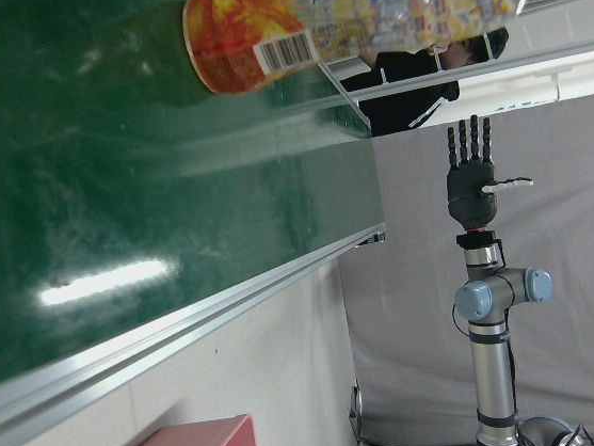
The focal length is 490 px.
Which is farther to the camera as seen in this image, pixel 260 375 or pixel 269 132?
pixel 260 375

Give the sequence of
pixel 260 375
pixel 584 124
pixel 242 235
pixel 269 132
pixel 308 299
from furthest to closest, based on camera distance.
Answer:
pixel 584 124 → pixel 308 299 → pixel 260 375 → pixel 269 132 → pixel 242 235

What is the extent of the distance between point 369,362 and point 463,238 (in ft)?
2.152

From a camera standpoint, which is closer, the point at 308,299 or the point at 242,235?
the point at 242,235

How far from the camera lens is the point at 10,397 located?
0.421 ft

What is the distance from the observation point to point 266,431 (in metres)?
0.833

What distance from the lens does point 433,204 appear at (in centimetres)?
151.8

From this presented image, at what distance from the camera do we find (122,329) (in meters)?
0.175

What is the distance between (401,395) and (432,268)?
0.398 metres

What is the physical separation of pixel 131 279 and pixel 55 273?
1.52 inches

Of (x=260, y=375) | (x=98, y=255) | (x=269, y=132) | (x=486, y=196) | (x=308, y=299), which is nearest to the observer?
(x=98, y=255)

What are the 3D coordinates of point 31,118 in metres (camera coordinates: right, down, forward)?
(-0.080, -0.031, 0.145)

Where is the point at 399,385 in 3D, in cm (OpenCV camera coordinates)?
(31.3, 49.7, 152.8)

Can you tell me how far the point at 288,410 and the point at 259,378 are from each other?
164 millimetres

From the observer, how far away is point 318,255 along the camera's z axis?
50.0 cm

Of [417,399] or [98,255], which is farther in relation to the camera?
[417,399]

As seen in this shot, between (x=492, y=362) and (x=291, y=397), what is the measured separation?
1.387 ft

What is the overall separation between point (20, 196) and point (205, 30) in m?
0.148

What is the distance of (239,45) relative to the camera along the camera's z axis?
25.2cm

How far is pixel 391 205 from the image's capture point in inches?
61.01

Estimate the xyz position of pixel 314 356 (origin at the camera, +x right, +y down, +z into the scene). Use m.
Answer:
(0.040, 0.315, 1.167)

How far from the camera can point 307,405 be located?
42.30 inches

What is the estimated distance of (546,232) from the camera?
57.15 inches
